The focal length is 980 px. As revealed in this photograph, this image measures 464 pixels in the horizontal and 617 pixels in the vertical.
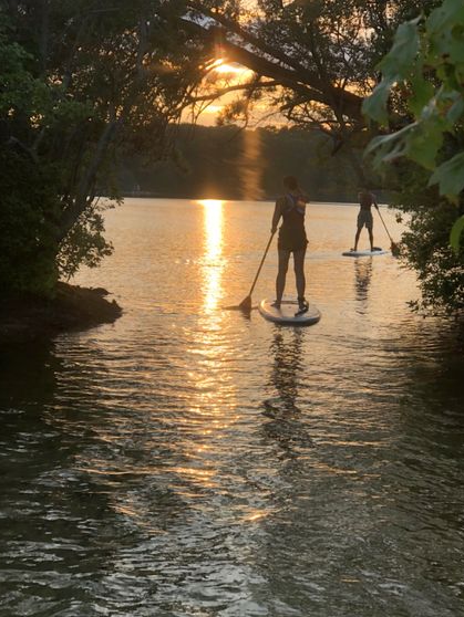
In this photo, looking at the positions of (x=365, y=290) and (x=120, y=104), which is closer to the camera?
(x=120, y=104)

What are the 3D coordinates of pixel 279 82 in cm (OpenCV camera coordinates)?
(118, -563, 2420)

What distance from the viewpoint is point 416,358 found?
14.5 meters

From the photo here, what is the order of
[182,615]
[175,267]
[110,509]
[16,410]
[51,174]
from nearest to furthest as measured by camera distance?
[182,615] → [110,509] → [16,410] → [51,174] → [175,267]

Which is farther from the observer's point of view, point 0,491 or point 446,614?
point 0,491

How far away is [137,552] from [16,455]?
2.59 m

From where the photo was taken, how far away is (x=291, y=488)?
759cm

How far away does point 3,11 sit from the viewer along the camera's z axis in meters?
16.1

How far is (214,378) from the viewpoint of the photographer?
40.0 feet

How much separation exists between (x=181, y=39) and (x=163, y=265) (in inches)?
419

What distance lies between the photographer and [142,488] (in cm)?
756

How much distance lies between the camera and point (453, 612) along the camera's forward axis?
5.35 m

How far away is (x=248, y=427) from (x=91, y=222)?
10.5m

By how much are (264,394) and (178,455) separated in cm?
286

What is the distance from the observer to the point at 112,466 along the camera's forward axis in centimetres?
820

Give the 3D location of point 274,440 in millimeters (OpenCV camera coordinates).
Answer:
(392, 1232, 9110)

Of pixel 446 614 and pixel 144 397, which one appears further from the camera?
pixel 144 397

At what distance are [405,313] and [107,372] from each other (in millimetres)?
9381

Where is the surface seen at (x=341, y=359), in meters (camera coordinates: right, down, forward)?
(1.56, 0.73, 13.89)

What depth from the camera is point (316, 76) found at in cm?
2312

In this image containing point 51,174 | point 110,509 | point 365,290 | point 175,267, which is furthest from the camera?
point 175,267

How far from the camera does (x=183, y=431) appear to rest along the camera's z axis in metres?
9.44

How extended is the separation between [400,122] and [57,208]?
6.58 meters
